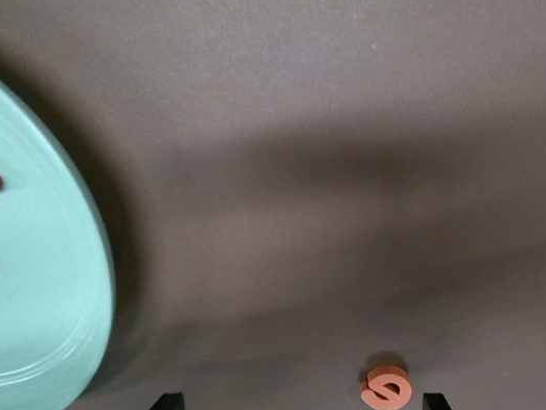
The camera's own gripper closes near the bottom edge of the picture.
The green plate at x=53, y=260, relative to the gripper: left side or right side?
For the green plate at x=53, y=260, it's left.
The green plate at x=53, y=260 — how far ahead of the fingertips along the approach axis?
About 1.7 centimetres.
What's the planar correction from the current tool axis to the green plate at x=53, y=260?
Go 11.2 centimetres left and 5.6 centimetres up.
